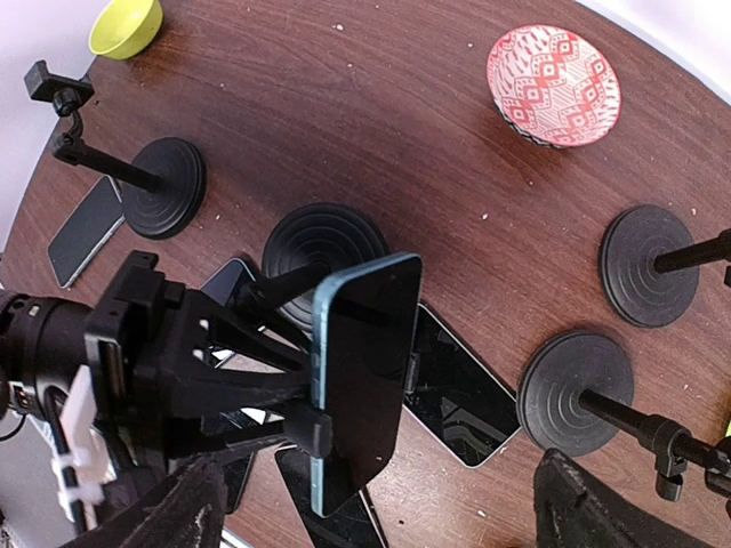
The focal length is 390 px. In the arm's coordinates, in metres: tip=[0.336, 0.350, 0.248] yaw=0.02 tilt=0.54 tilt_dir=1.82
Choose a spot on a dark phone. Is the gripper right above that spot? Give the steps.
Dark phone: at (455, 396)
Going straight down, the gripper lands at: (406, 392)
Offset right in the picture ≈ 0.033 m
Offset up in the picture ≈ -0.027 m
Picture right, in the arm's axes = (cos(yaw), sin(yaw)) = (cos(0.02), sin(0.02)) = (1.000, 0.020)
Picture up, in the arm's axes = (-sin(yaw), cos(yaw)) = (-0.020, 1.000)
Move = offset right · picture right + offset up · picture up = 0.033 · (1.000, 0.020) + (-0.027) · (-0.020, 1.000) = (0.034, -0.026) m
Target = tip + move = (0.336, 0.350) + (0.034, -0.026) = (0.370, 0.324) m
Length of the move = √(0.034² + (-0.026)²) = 0.043 m
Lined up (within 0.02 m)? 0.043 ≥ 0.02, so no
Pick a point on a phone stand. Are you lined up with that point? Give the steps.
Phone stand: at (163, 182)
Going straight down, the gripper lands at: (406, 392)
Offset right in the picture ≈ -0.246 m
Offset up in the picture ≈ 0.180 m
Picture right, in the arm's axes = (cos(yaw), sin(yaw)) = (cos(0.02), sin(0.02)) = (1.000, 0.020)
Picture up, in the arm's axes = (-sin(yaw), cos(yaw)) = (-0.020, 1.000)
Move = offset right · picture right + offset up · picture up = -0.246 · (1.000, 0.020) + 0.180 · (-0.020, 1.000) = (-0.250, 0.175) m
Target = tip + move = (0.336, 0.350) + (-0.250, 0.175) = (0.086, 0.525) m
Length of the move = √((-0.250)² + 0.175²) = 0.305 m
Lined up (within 0.02 m)? 0.305 ≥ 0.02, so no
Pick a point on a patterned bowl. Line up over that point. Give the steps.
Patterned bowl: at (554, 88)
Going straight down, the gripper lands at: (406, 392)
Offset right in the picture ≈ 0.145 m
Offset up in the picture ≈ 0.245 m
Picture right, in the arm's axes = (cos(yaw), sin(yaw)) = (cos(0.02), sin(0.02)) = (1.000, 0.020)
Picture up, in the arm's axes = (-sin(yaw), cos(yaw)) = (-0.020, 1.000)
Move = offset right · picture right + offset up · picture up = 0.145 · (1.000, 0.020) + 0.245 · (-0.020, 1.000) = (0.140, 0.248) m
Target = tip + move = (0.336, 0.350) + (0.140, 0.248) = (0.476, 0.598) m
Length of the move = √(0.140² + 0.248²) = 0.285 m
Lined up already (within 0.02 m)? 0.285 ≥ 0.02, so no
